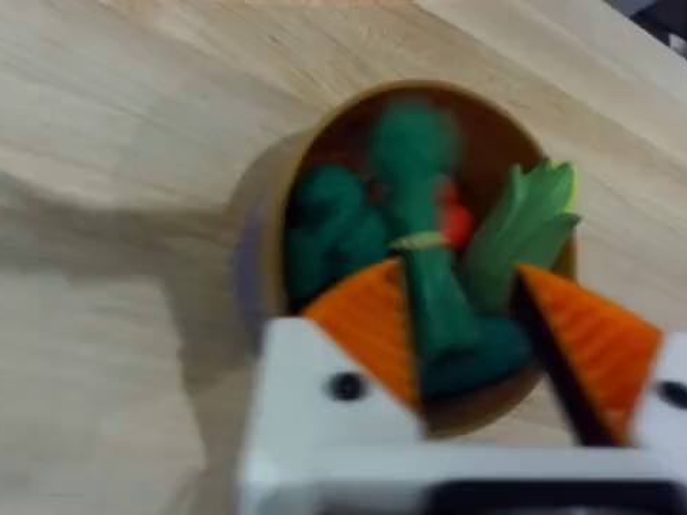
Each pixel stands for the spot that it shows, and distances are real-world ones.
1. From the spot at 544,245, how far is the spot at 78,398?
0.213 m.
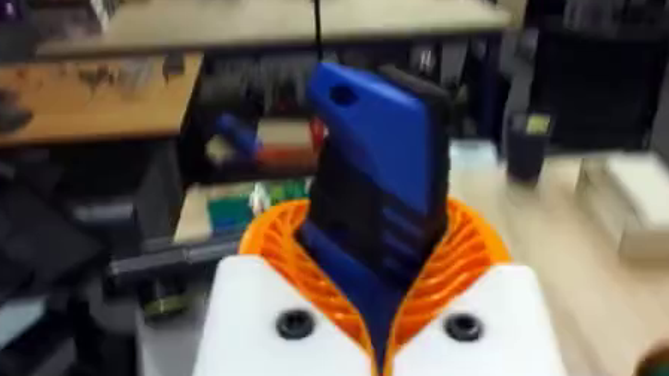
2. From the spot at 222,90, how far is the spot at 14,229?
1.969 m.
